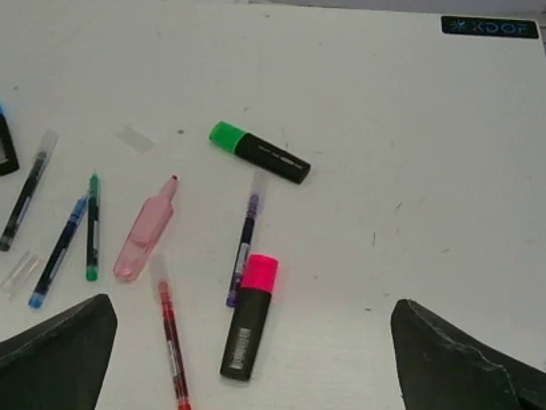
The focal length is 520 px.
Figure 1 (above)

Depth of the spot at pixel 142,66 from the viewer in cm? 61.1
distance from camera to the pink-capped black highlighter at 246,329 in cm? 40.6
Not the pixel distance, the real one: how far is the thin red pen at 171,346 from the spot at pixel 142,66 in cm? 34.5
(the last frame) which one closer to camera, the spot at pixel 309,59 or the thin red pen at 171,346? thin red pen at 171,346
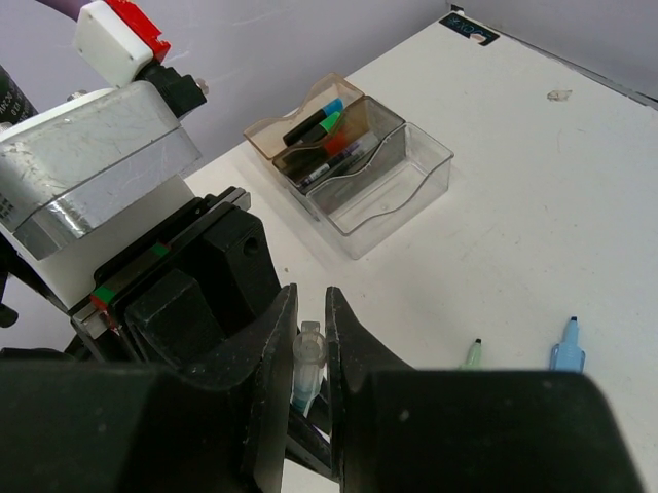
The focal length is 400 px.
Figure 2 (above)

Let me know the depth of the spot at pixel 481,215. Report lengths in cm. 48.1
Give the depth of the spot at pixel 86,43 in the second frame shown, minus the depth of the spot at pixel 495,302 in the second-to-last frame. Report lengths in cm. -31.8
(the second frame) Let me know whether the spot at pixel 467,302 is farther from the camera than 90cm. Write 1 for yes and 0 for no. 0
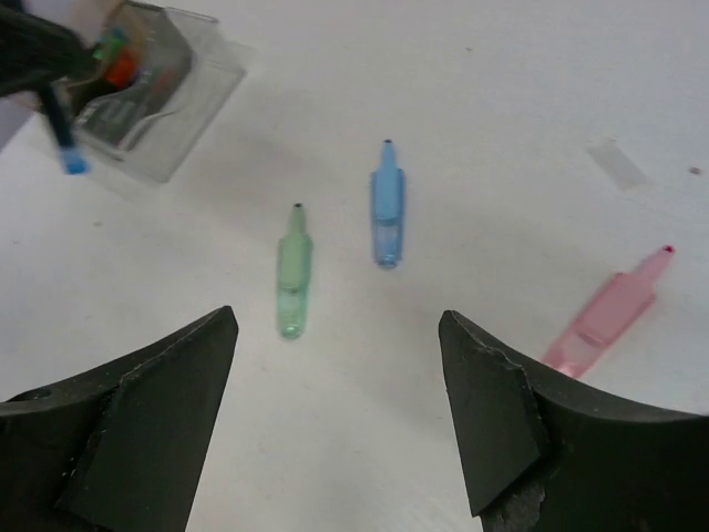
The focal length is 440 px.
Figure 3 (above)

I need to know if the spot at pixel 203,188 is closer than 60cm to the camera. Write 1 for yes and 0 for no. 1
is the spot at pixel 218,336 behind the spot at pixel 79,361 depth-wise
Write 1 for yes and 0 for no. 0
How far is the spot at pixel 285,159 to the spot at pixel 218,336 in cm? 30.3
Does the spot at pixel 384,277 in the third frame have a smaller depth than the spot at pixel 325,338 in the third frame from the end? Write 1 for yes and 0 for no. 1
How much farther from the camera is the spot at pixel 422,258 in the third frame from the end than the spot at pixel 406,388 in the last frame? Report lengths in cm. 15.6
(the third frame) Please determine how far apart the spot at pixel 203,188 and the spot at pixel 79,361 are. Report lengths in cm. 19.8
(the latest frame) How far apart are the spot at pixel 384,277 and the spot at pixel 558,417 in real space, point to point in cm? 26.7
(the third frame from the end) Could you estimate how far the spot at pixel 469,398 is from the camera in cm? 9.1
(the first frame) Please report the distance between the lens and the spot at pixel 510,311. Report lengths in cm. 42.2
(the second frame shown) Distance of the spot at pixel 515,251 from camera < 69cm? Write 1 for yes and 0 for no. 1
